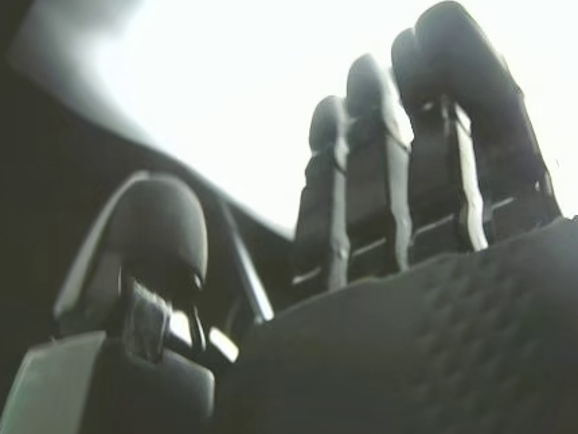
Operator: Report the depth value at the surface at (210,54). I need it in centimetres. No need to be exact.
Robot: About 50 centimetres from the camera.
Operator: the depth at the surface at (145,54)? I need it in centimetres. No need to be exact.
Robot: 54 centimetres or so.
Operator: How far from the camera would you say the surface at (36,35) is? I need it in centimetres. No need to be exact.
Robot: 59 centimetres or so.
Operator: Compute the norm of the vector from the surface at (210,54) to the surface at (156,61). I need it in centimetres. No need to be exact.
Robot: I get 8 centimetres.
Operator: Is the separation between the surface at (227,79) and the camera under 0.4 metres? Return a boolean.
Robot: False
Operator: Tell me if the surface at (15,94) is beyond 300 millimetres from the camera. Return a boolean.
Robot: True
